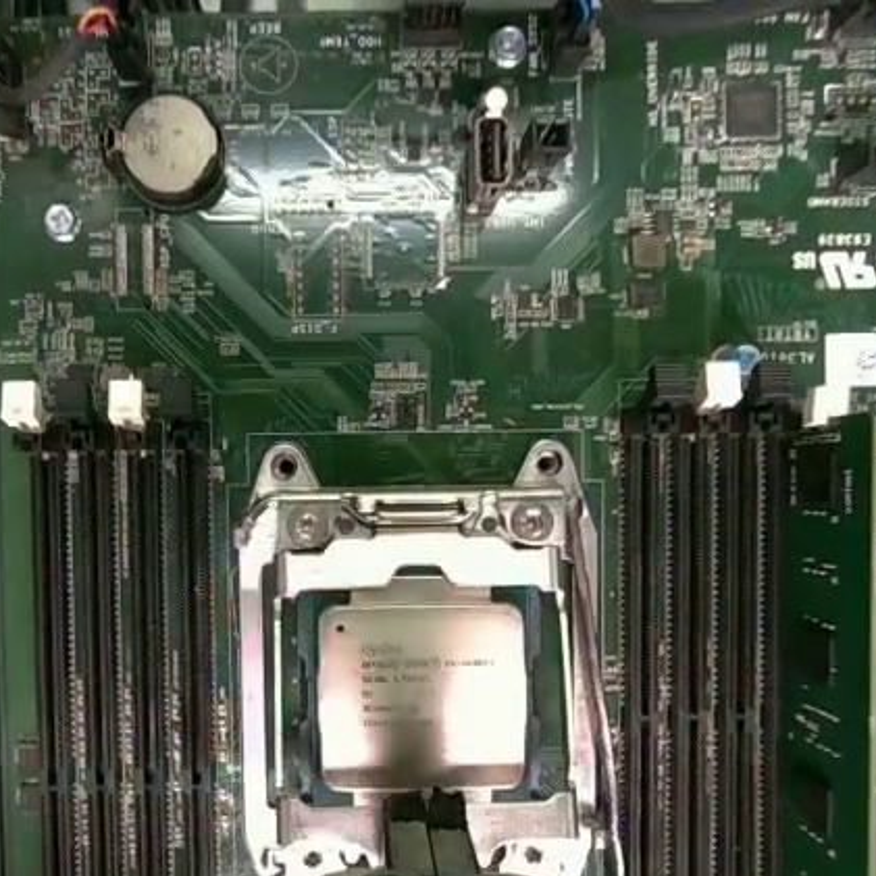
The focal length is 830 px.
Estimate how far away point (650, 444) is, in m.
0.17
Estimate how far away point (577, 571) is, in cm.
17.1
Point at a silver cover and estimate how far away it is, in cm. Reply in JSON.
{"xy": [261, 689], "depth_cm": 17.4}
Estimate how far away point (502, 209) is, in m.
0.17
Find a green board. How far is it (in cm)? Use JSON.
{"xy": [363, 315], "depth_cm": 17.3}
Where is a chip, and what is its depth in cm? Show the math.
Pixel: (421, 702)
Opposite edges: (315, 696), (527, 693)
Span in pixels = √((527 - 315)² + (696 - 693)²) = 212 px
Physical span ≈ 4.3 cm
Distance = focal length · physical span / span in pixels = 830 · 4.3 / 212 = 16.8 cm
